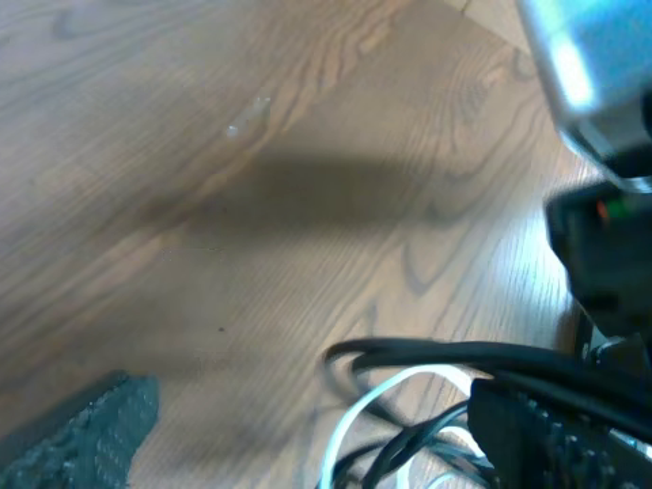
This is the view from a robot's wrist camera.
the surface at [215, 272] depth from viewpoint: 38.6 centimetres
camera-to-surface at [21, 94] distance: 42.3 centimetres
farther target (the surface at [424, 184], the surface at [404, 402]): the surface at [424, 184]
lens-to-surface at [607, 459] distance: 6.3 centimetres
